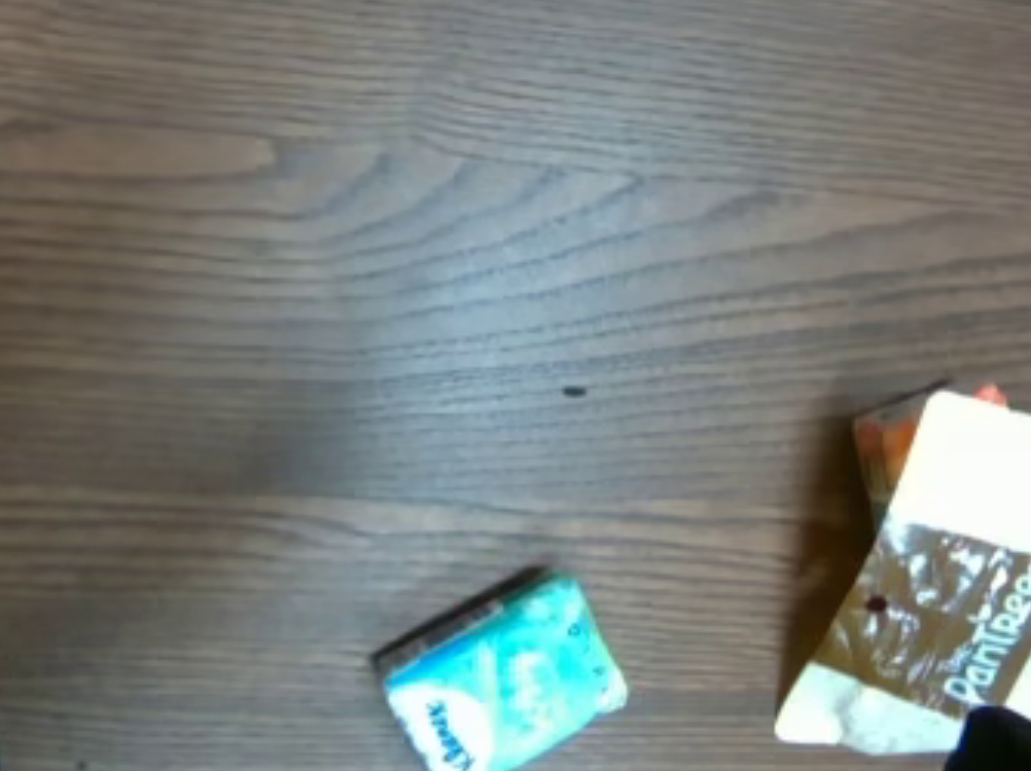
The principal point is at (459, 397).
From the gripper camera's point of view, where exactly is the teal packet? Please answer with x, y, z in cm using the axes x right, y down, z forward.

(1.5, 9.5, 34.1)

